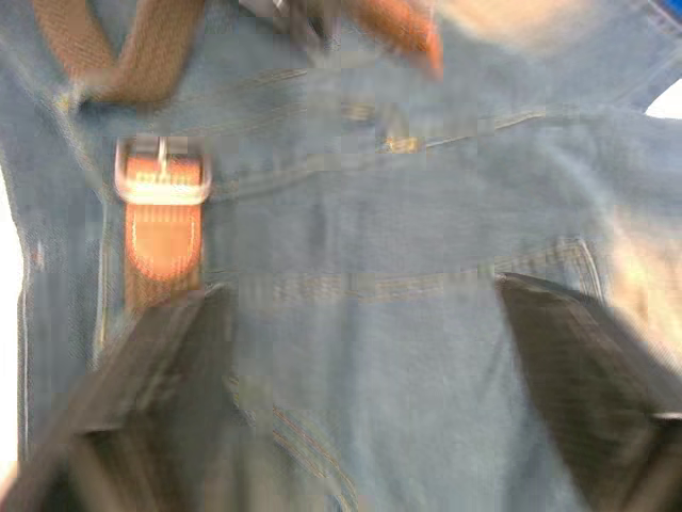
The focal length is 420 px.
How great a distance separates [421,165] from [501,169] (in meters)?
0.06

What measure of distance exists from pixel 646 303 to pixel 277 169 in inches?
9.32

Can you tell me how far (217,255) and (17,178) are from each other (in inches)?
3.55

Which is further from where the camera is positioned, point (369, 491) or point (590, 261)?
point (590, 261)

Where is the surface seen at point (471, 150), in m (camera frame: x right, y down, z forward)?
(0.084, -0.065, 0.268)

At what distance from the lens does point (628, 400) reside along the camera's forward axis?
0.199 feet

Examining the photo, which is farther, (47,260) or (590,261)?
(590,261)

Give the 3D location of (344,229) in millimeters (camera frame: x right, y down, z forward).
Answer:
(2, -12, 226)

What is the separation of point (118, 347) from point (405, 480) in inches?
6.37

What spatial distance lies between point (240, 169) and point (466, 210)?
13.3 cm

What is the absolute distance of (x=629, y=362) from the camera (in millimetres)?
64

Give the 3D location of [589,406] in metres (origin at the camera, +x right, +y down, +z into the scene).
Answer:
(0.041, 0.025, 0.068)

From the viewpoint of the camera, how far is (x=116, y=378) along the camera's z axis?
0.06 m

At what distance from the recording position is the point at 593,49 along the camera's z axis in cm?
35.3

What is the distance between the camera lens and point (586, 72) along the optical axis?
33.8 centimetres

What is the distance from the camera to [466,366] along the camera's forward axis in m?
0.21

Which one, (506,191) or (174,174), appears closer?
(174,174)

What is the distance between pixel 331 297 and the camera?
210 mm

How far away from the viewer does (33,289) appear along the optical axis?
0.535 feet

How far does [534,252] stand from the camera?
25.0 cm
